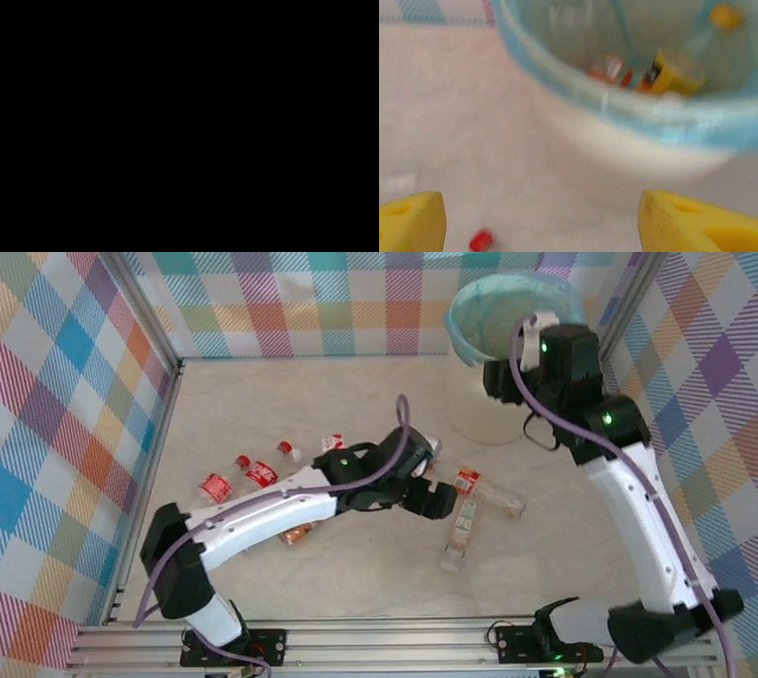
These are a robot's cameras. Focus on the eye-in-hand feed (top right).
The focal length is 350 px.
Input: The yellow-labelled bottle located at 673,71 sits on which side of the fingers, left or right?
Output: Right.
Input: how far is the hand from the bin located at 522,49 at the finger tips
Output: 145 millimeters.
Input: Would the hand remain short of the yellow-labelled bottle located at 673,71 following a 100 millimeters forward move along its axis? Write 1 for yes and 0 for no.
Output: 1
